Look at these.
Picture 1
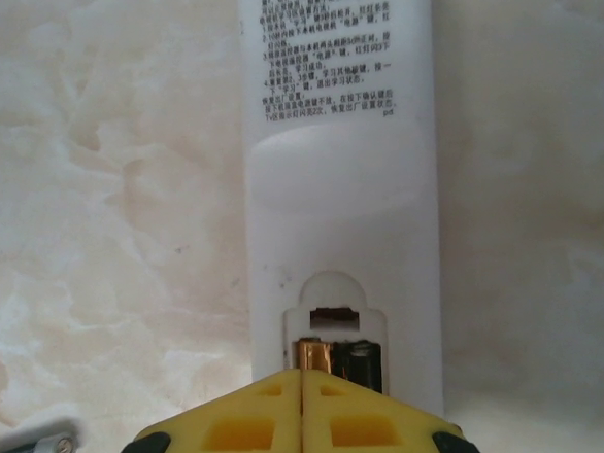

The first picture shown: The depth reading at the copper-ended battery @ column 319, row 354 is 9.7 cm.
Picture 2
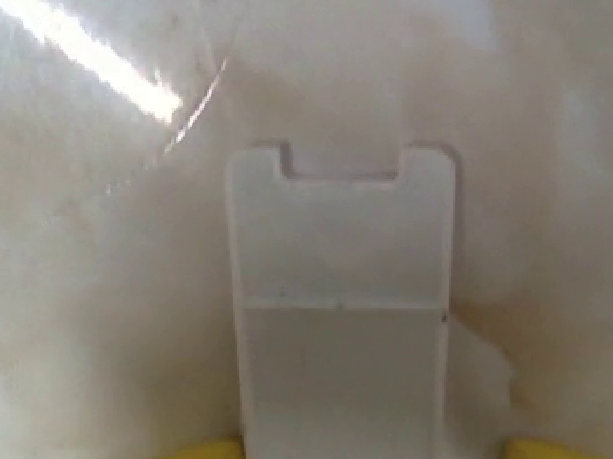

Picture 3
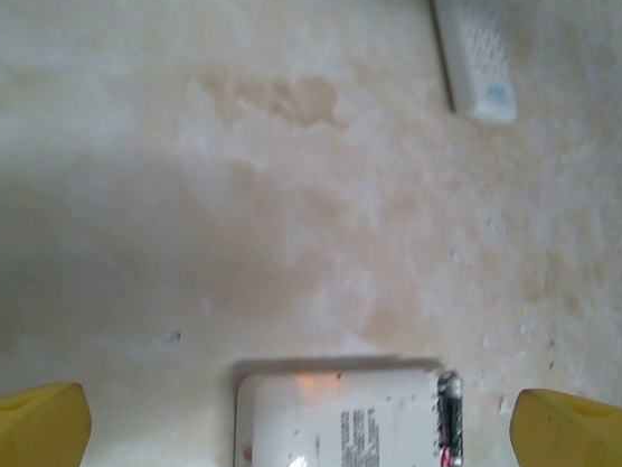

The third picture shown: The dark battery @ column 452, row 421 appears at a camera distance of 21.5 cm.
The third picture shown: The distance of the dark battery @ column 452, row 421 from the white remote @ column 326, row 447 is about 8.4 cm.
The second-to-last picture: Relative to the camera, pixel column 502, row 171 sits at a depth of 7.4 cm.
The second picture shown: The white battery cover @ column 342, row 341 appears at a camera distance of 8.5 cm.
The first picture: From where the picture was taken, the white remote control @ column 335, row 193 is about 9.6 cm away.
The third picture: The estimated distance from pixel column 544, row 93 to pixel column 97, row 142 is 38.2 cm.
